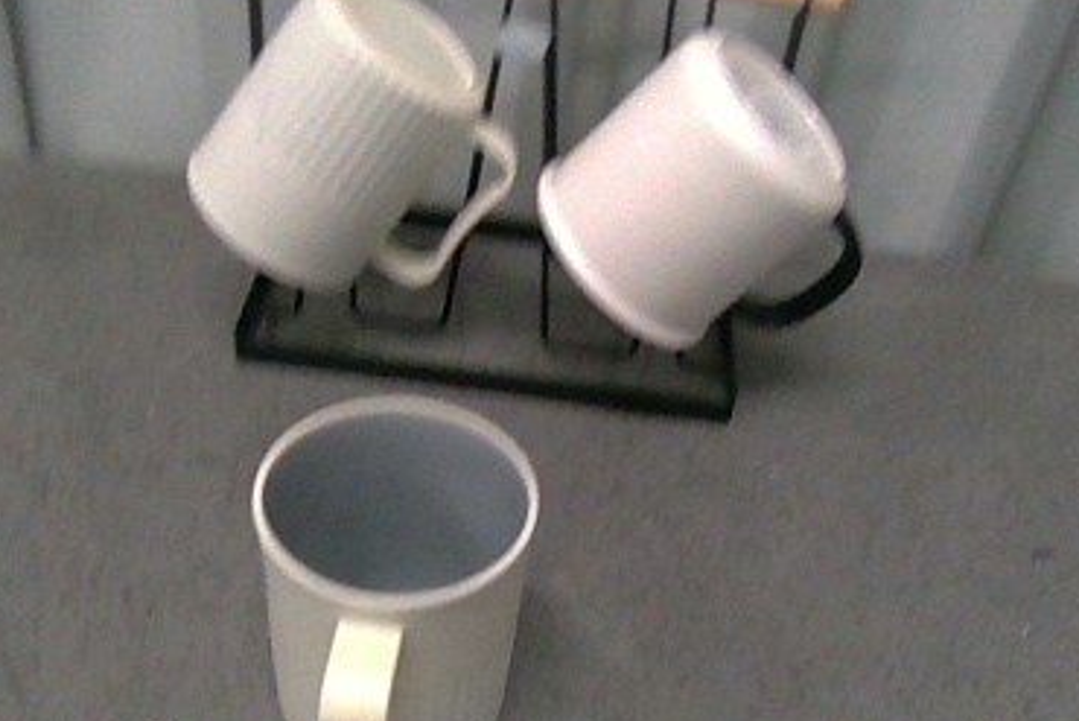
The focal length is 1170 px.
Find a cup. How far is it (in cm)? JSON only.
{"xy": [395, 503], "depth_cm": 38.9}
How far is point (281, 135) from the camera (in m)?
0.429
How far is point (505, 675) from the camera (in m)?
0.379
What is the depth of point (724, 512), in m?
0.484
